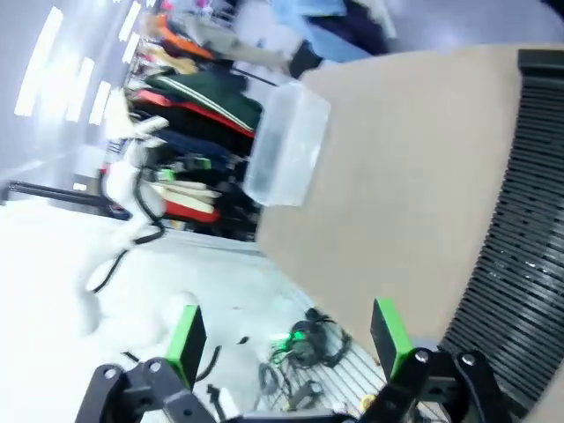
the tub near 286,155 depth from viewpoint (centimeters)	75.3
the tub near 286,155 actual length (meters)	0.307
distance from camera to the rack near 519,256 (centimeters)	32.2
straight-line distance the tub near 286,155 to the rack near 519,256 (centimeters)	55.7
